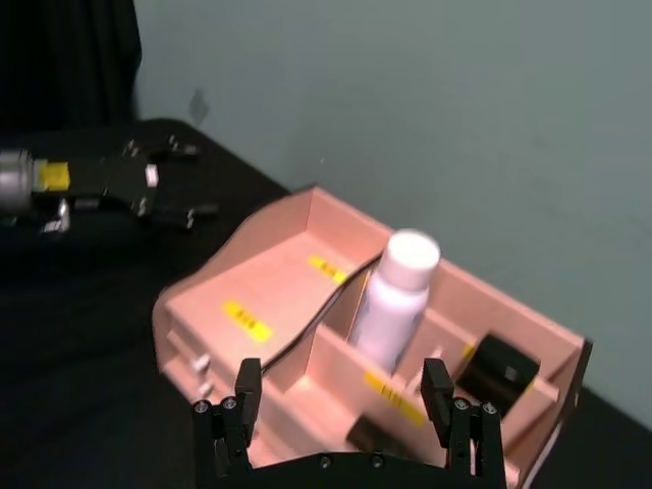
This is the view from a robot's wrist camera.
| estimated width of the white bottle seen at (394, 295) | 41mm |
